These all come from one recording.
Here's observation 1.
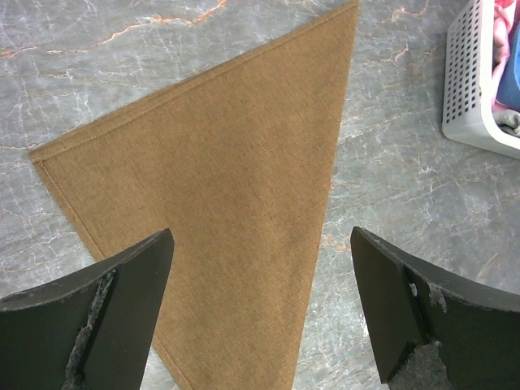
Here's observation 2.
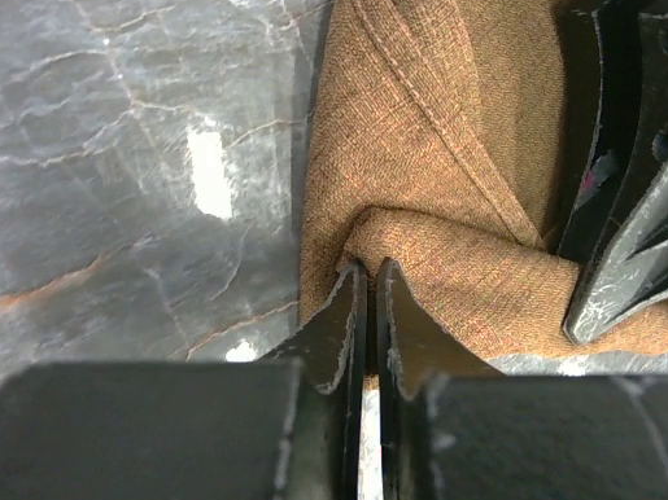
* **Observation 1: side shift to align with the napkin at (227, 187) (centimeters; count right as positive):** -4
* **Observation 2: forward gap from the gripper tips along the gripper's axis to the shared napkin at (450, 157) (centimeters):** 3
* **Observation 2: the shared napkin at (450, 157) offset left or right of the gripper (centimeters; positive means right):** +2
